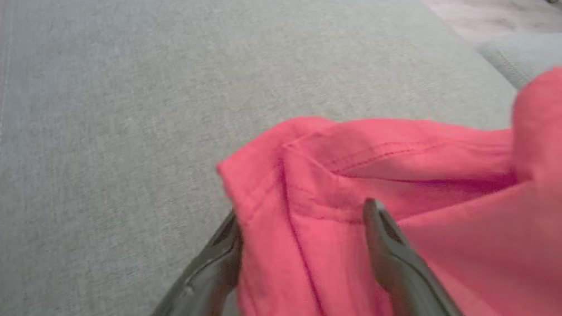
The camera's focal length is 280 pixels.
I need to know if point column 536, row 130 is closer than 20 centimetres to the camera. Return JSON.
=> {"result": true}
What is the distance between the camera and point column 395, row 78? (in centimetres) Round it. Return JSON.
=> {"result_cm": 22}
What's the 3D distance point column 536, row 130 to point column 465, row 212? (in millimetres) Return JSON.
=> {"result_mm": 35}
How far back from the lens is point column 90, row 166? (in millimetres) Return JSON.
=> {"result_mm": 151}
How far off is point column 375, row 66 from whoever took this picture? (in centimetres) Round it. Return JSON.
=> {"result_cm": 23}
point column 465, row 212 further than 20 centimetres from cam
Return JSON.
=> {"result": false}
